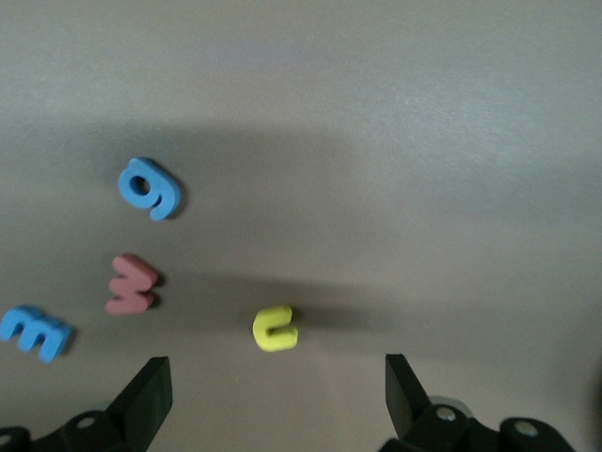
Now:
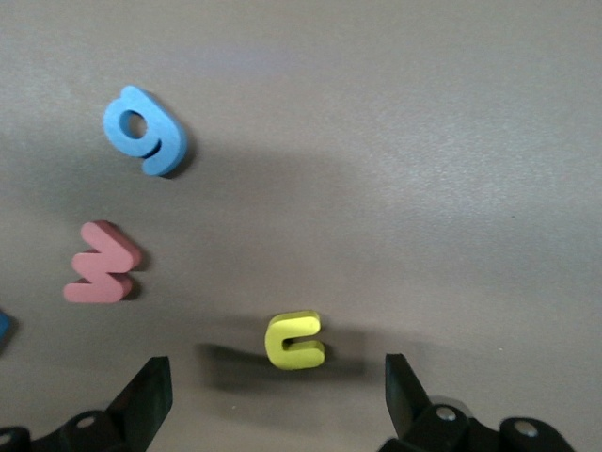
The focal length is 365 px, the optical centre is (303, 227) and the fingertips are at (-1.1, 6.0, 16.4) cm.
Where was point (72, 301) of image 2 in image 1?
[112, 314]
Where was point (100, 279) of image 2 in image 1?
[129, 297]
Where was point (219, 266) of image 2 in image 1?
[215, 277]
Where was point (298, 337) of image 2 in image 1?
[277, 326]
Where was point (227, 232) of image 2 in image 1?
[221, 249]
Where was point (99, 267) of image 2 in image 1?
[128, 289]
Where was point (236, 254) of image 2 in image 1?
[230, 263]
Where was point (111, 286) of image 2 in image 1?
[138, 301]
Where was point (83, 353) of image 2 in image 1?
[124, 349]
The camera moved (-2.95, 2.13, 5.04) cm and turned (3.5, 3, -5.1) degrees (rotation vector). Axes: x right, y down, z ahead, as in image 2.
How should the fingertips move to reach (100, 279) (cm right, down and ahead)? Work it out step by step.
Same point in image 1: (129, 297)
Lens distortion: small
With the camera's turn undone = (129, 297) rotated by (-3.5, -3, 5.1) degrees = (96, 305)
Parallax in y = 305 - 279 = 26 px
Pixels from centre = 305 - 227 = 78 px
Depth = (focal length * move down - pixels from centre * move ahead) / parallax = (365 * 2.13 - 78 * 5.04) / 26 = (777.45 - 393.12) / 26 = 384.33 / 26 = 14.8 cm
Right of the camera = (x - centre x) * depth / focal length = (100 - 303) * 14.8 / 365 = -8.2 cm
Down from the camera = (y - centre y) * depth / focal length = (279 - 227) * 14.8 / 365 = 2.1 cm
From the fingertips = (right, down, depth) - fingertips = (-8.2, 2.1, 14.8) - (-1.1, 6.0, 16.4) = (-7.1, -3.9, -1.6) cm
If I closed now, would that point be between the fingertips? no
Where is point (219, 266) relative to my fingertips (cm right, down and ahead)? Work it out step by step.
Same point in image 1: (215, 277)
Lens distortion: small
With the camera's turn undone = (215, 277) rotated by (-3.5, -3, 5.1) degrees = (188, 292)
Parallax in x = 188 - 219 = -31 px
Pixels from centre = 188 - 303 = -115 px
Depth = (focal length * move right - pixels from centre * move ahead) / parallax = (365 * (-2.95) - (-115) * 5.04) / (-31) = (-1076.75 - (-579.6)) / (-31) = -497.15 / (-31) = 16.0 cm
Right of the camera = (x - centre x) * depth / focal length = (219 - 303) * 16.0 / 365 = -3.7 cm
Down from the camera = (y - centre y) * depth / focal length = (266 - 227) * 16.0 / 365 = 1.7 cm
From the fingertips = (right, down, depth) - fingertips = (-3.7, 1.7, 16.0) - (-1.1, 6.0, 16.4) = (-2.6, -4.3, -0.4) cm
If I closed now, would that point be between the fingertips? no
